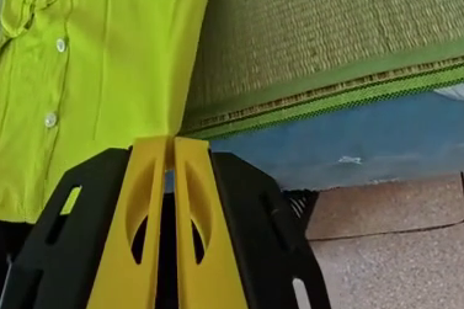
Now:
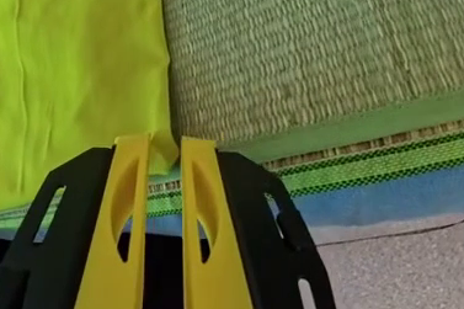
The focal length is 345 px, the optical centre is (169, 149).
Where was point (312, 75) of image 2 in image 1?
[329, 42]
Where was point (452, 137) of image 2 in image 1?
[414, 75]
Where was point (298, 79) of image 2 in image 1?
[320, 44]
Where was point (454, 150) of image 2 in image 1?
[416, 83]
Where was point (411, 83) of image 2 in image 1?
[389, 44]
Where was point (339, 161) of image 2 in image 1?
[345, 91]
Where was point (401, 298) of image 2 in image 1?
[404, 291]
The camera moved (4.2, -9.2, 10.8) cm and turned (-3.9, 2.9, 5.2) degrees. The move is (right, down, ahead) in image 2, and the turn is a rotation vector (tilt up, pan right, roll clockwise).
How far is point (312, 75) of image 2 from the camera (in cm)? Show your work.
Same point in image 1: (329, 42)
Lens distortion: too large to triangulate
Depth ≈ 19.3 cm
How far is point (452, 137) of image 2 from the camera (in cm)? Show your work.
Same point in image 1: (414, 75)
Lens distortion: too large to triangulate
Depth ≈ 14.5 cm
